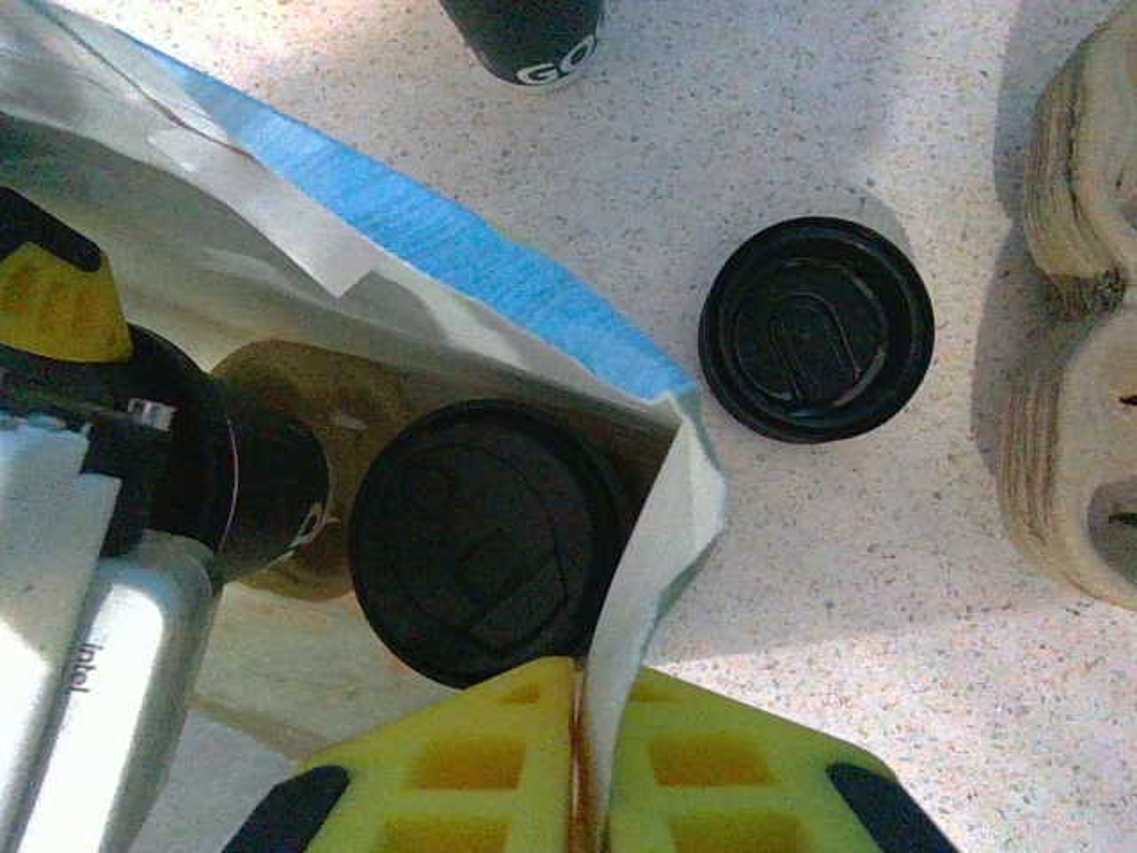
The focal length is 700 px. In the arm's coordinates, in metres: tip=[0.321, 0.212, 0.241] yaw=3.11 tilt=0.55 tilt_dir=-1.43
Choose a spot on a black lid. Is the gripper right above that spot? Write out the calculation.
Black lid: at (814, 327)
Where the gripper would land: (618, 585)
Offset right in the picture: about 0.079 m
Offset up in the picture: about 0.095 m
Picture right, in the arm's axes = (cos(yaw), sin(yaw)) = (cos(3.11), sin(3.11)) = (-1.000, 0.032)
Picture up, in the arm's axes = (-sin(yaw), cos(yaw)) = (-0.032, -1.000)
Move = offset right * picture right + offset up * picture up = 0.079 * (-1.000, 0.032) + 0.095 * (-0.032, -1.000) = (-0.082, -0.092) m
Target = tip + move = (0.321, 0.212) + (-0.082, -0.092) = (0.239, 0.120) m
Length of the move = sqrt((-0.082)^2 + (-0.092)^2) = 0.123 m
Lined up (within 0.02 m)? 0.123 >= 0.02, so no
